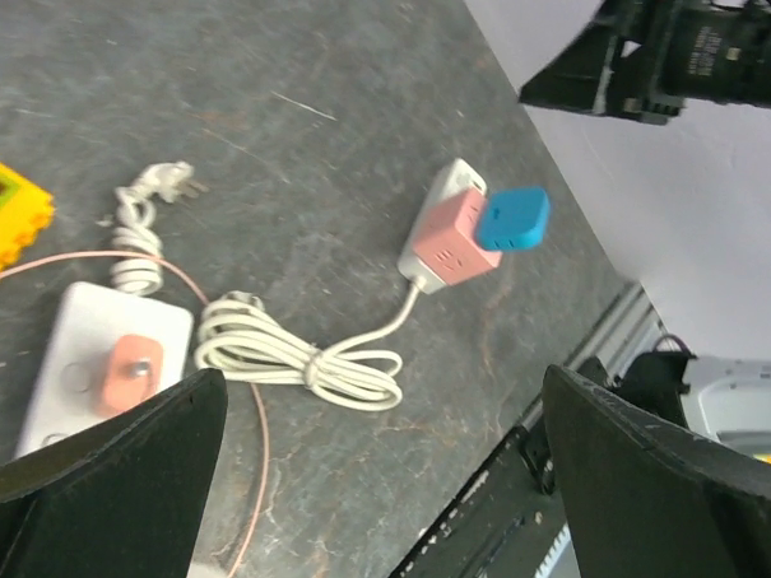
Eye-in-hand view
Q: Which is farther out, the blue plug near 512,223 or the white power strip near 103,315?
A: The blue plug
